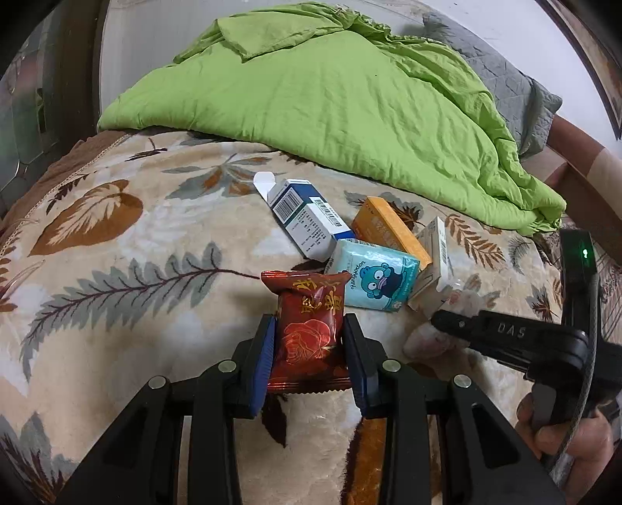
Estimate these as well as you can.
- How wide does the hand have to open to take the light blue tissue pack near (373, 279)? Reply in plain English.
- The breadth of the light blue tissue pack near (373, 279) is about 5 cm.
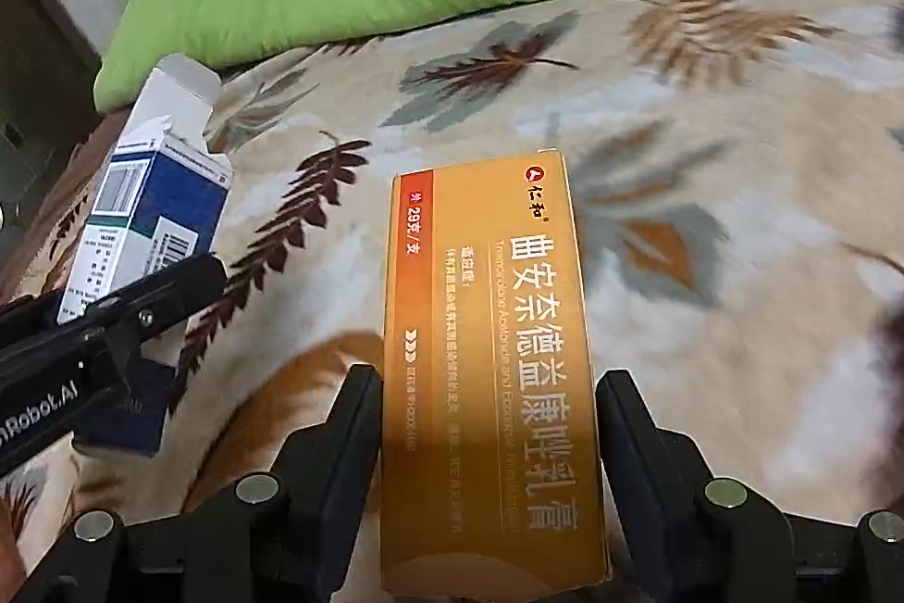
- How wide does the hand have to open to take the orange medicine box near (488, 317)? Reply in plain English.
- The breadth of the orange medicine box near (488, 317) is about 4 cm.
